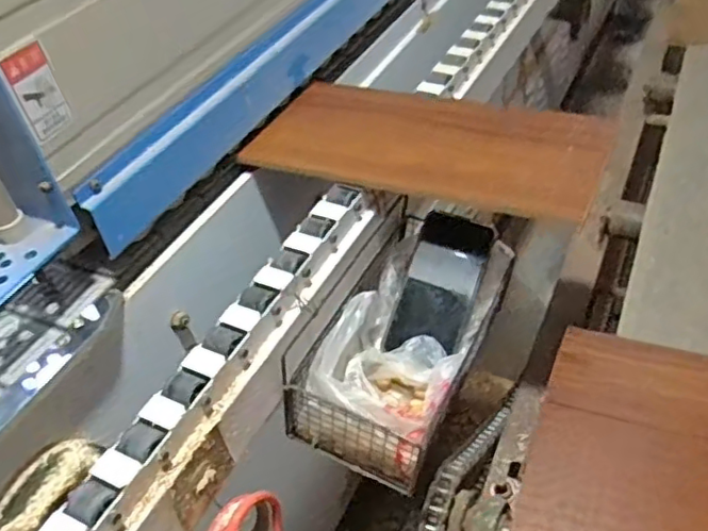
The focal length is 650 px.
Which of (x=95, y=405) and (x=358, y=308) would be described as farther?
(x=358, y=308)

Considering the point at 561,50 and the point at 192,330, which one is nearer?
the point at 192,330

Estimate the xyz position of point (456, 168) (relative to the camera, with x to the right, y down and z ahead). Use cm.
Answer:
(9.8, -9.3, 63.4)

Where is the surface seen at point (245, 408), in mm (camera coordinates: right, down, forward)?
(-88, 116, 524)

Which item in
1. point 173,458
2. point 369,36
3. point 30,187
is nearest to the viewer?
point 173,458

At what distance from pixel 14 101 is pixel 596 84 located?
8.133 ft

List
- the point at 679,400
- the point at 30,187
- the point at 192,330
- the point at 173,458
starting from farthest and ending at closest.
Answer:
the point at 192,330 → the point at 679,400 → the point at 30,187 → the point at 173,458

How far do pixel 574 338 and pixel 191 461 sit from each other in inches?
15.40

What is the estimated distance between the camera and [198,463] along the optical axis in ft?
1.585

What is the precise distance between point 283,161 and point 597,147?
1.003 ft

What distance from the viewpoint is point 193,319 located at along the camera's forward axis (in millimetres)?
661

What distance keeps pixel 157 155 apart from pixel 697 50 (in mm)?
1162

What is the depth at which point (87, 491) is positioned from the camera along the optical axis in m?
0.421

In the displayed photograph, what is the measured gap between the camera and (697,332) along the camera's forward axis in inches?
29.67

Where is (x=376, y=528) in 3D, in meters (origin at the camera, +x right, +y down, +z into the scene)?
(0.046, 0.538, 1.311)

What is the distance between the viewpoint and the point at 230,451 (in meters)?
0.522

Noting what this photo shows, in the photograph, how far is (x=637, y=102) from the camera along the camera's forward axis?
1.283m

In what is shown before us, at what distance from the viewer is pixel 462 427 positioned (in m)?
1.557

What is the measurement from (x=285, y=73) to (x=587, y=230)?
1.786ft

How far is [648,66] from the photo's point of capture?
56.52 inches

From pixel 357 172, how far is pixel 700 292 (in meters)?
0.474

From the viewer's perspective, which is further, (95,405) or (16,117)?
(95,405)

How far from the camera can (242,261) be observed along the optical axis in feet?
2.314
